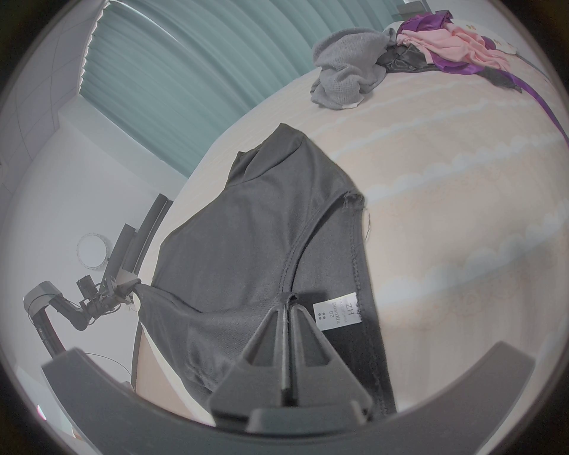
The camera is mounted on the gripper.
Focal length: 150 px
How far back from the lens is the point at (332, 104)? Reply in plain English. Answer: Around 21 cm.
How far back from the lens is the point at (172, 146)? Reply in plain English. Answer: Around 174 cm.
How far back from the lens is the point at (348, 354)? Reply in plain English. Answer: Around 7 cm.
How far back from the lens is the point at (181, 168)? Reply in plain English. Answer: Around 213 cm.
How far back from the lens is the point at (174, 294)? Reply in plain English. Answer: Around 23 cm.
